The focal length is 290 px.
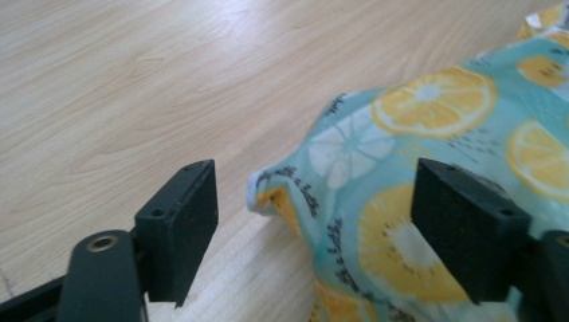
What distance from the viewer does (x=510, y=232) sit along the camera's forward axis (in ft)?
0.21

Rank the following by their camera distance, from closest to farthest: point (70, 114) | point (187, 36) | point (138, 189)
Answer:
point (138, 189) → point (70, 114) → point (187, 36)

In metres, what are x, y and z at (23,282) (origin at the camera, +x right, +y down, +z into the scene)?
(-0.155, 0.072, 0.172)

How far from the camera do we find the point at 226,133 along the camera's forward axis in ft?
0.73

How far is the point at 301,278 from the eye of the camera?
178 millimetres

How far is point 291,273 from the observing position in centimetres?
17.9

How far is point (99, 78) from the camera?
0.24 meters

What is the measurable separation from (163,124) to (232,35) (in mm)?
111

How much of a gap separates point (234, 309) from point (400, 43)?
26.5 cm

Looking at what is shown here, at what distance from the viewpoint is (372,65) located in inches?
10.29

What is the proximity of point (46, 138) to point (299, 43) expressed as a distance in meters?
0.22

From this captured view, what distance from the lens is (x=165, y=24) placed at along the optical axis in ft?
0.91

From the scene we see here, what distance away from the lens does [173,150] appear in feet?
0.70

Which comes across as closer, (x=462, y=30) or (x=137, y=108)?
(x=137, y=108)

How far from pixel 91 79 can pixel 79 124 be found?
4.5cm

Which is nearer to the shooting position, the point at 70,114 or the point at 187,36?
the point at 70,114

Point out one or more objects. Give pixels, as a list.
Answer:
- cloth (384,171)

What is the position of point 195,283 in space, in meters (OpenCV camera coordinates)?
(-0.054, 0.074, 0.174)
